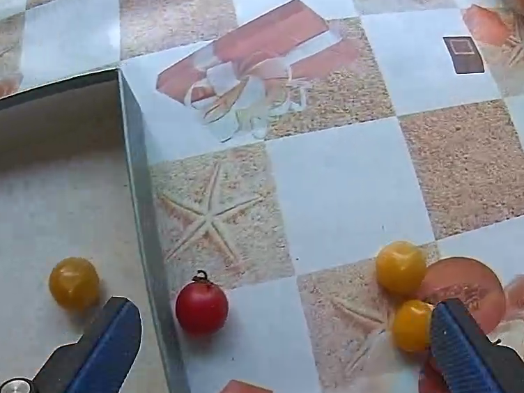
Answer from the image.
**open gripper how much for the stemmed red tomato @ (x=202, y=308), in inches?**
0.9 inches.

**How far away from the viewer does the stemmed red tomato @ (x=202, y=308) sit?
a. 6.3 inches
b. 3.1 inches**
a

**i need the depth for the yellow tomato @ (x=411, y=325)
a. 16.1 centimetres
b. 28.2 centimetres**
a

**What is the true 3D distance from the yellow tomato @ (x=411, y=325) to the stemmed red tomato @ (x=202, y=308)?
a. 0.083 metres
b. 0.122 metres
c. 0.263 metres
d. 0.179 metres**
a

